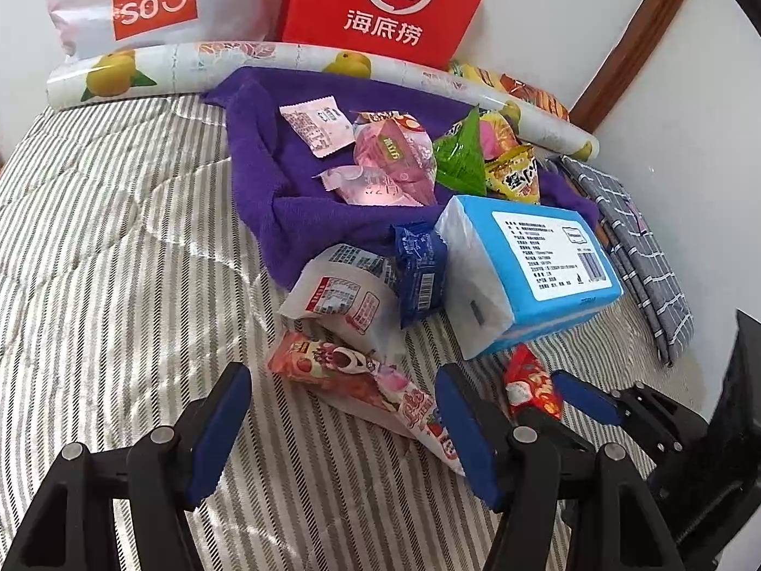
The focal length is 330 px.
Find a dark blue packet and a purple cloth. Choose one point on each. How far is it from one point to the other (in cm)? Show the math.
Dark blue packet: at (419, 270), depth ~ 17.7 cm
Purple cloth: at (273, 166), depth ~ 19.0 cm
Offset across the image ~ 10.4 cm
Depth offset = 19.0 - 17.7 = 1.3 cm
Straight-line distance = sqrt(offset across the image**2 + depth offset**2) = sqrt(10.4**2 + 1.3**2) = 10.5 cm
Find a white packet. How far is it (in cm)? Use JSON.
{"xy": [343, 295], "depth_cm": 17.0}
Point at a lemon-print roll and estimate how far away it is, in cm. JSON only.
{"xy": [240, 63], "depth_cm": 26.1}
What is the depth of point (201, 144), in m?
0.244
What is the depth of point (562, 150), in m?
0.468
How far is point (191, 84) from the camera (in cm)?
26.5
